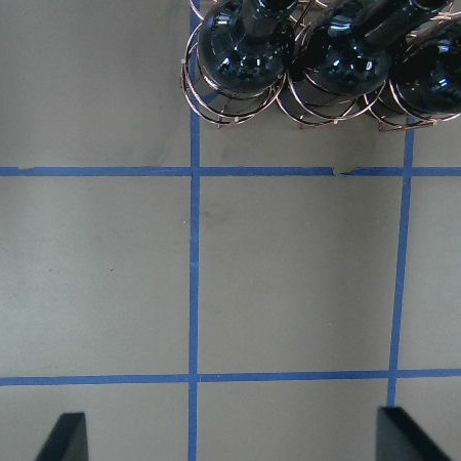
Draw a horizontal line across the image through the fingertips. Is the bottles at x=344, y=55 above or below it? Above.
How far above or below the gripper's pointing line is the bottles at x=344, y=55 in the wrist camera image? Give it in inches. 7.0 inches up.
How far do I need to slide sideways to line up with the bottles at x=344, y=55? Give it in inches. 3.8 inches to the right.
